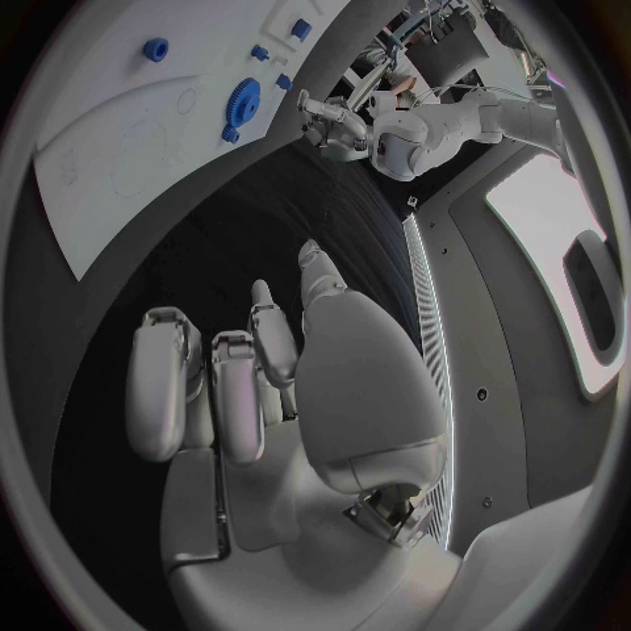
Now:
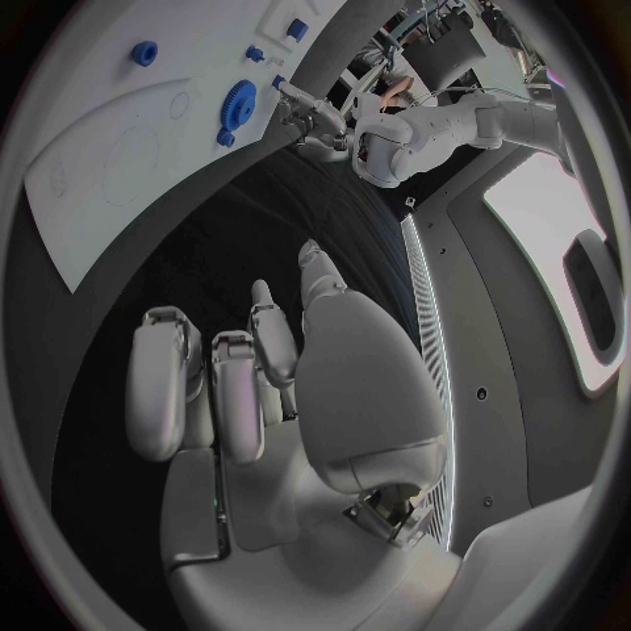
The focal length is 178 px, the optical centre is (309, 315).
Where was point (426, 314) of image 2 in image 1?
[427, 314]
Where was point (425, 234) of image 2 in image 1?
[427, 234]
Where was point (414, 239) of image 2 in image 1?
[416, 239]
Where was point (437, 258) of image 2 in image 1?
[438, 258]
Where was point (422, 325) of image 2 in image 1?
[423, 325]
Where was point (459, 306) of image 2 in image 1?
[460, 307]
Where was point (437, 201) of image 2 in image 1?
[439, 201]
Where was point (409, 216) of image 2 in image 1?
[411, 216]
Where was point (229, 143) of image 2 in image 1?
[234, 140]
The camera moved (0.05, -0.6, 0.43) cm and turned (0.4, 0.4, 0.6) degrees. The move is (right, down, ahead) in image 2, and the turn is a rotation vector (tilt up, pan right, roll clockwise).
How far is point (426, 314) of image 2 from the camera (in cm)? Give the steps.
Same point in image 1: (427, 314)
Lens distortion: too large to triangulate
Depth by eye ~ 166.9 cm
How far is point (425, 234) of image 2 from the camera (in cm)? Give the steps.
Same point in image 1: (427, 234)
Lens distortion: too large to triangulate
Depth by eye ~ 231.3 cm
